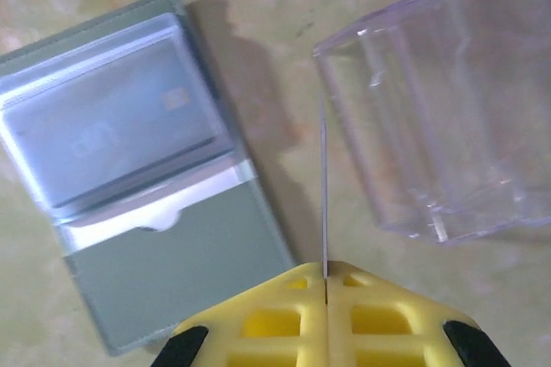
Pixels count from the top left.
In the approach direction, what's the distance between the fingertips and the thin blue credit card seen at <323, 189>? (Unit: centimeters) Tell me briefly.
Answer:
10.3 cm or so.
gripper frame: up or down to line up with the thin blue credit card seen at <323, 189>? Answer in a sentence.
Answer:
The gripper should go down.
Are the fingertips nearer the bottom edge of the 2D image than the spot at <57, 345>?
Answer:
No.
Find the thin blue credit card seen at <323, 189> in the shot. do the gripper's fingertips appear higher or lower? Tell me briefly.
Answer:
In the shot, the gripper's fingertips appear lower than the thin blue credit card seen at <323, 189>.
